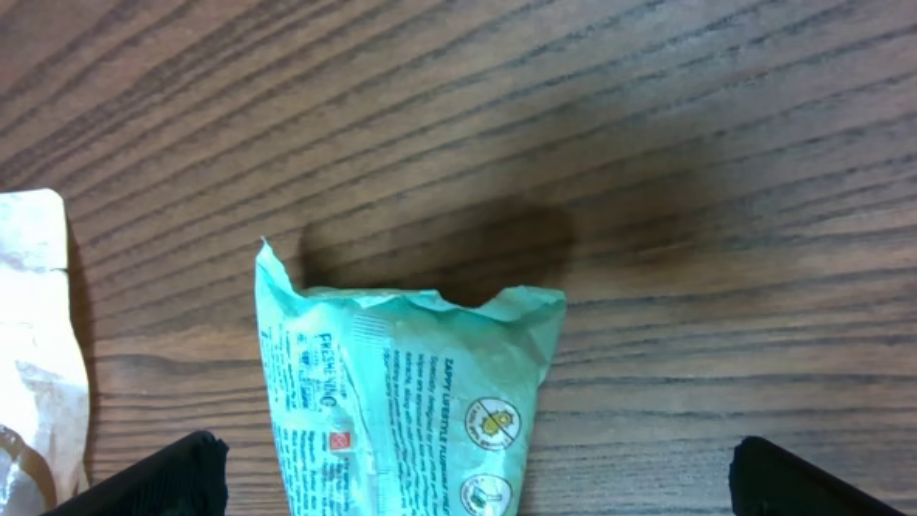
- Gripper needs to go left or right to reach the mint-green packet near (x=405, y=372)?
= left
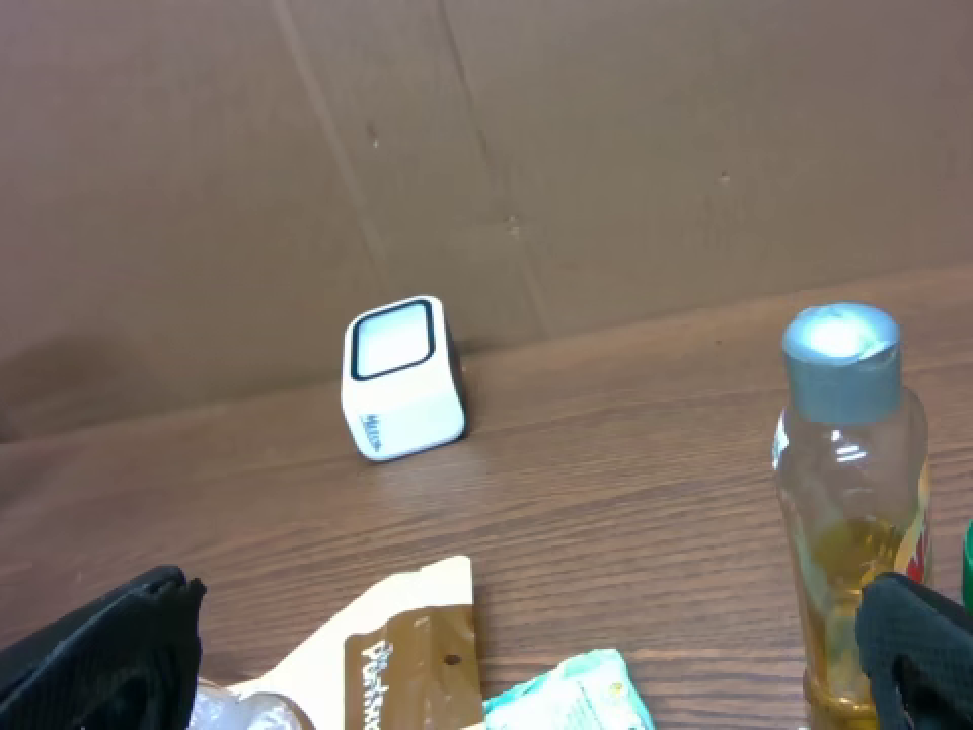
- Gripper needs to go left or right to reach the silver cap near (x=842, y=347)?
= right
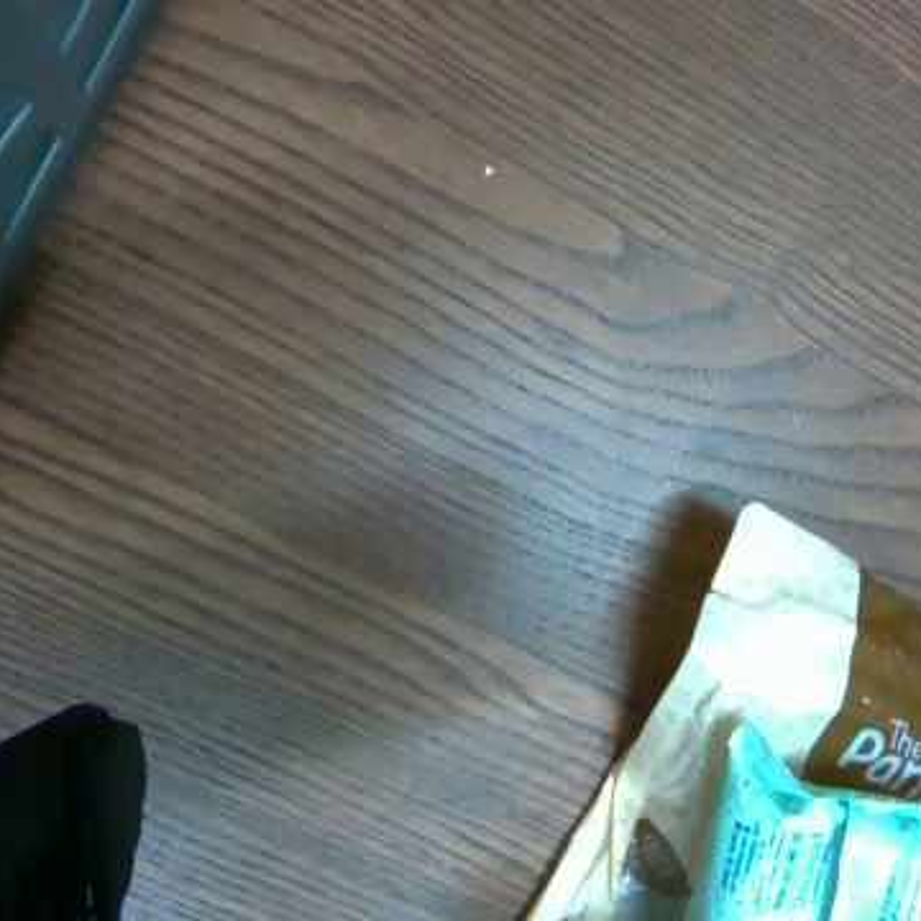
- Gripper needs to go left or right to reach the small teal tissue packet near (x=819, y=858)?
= right
